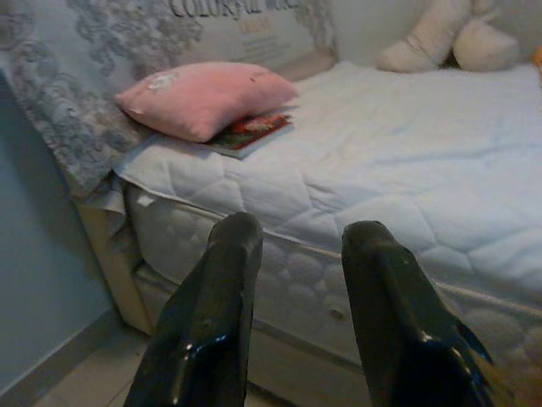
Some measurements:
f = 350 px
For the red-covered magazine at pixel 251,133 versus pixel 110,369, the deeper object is pixel 110,369.
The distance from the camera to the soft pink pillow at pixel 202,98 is 27 inches.
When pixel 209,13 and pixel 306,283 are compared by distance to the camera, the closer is pixel 306,283.
